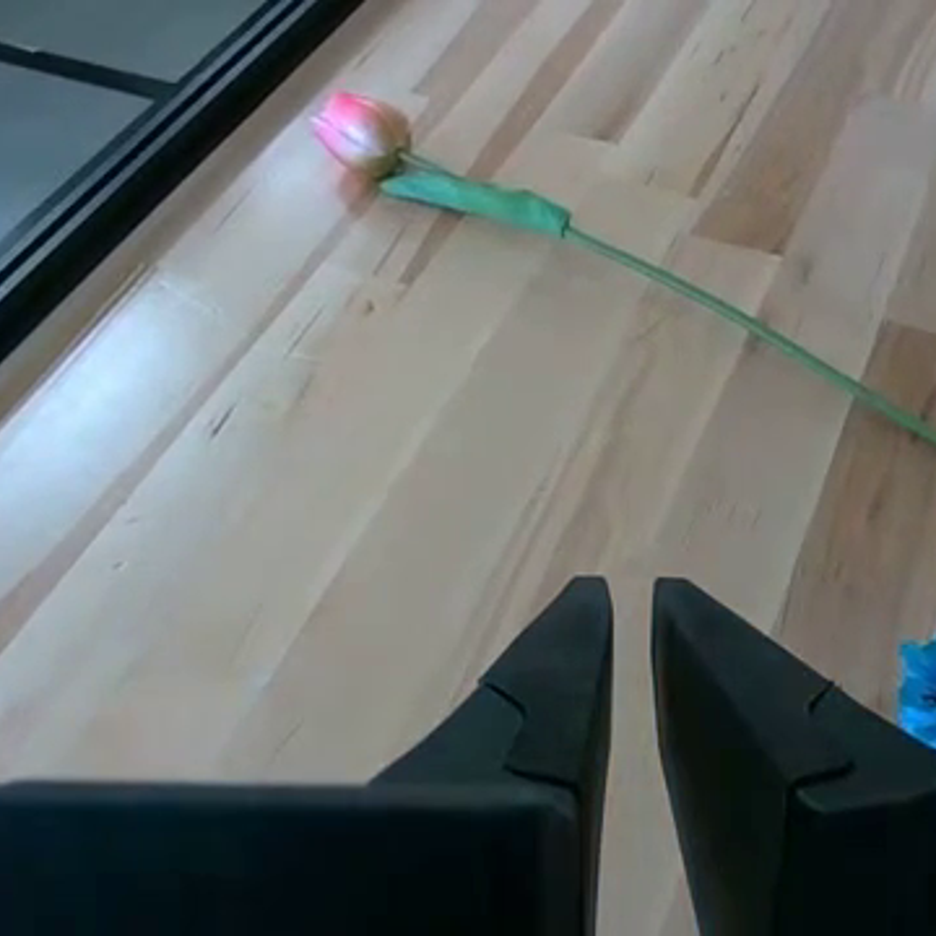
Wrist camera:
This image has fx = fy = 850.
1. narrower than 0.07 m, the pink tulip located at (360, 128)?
Yes.
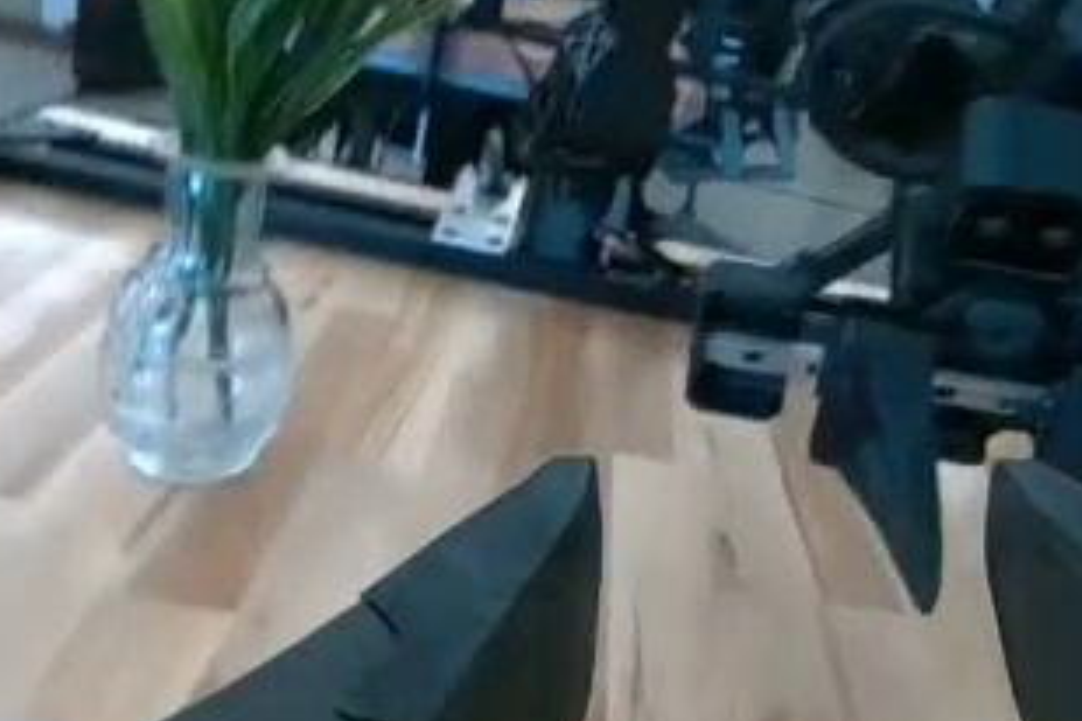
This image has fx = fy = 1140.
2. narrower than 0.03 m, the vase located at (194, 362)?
No.
